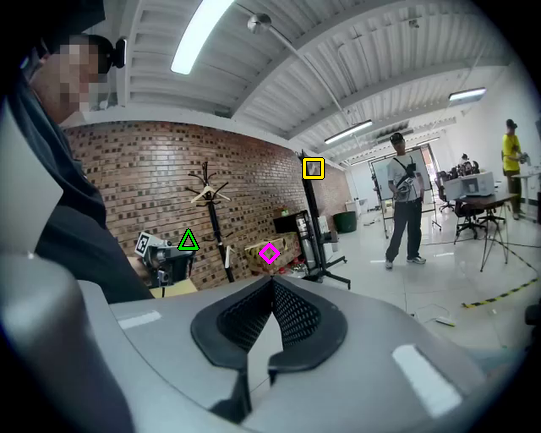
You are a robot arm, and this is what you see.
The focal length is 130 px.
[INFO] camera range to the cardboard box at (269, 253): 1.3 m.
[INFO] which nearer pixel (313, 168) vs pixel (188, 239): Pixel (188, 239).
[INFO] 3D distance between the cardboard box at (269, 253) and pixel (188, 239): 0.8 m.
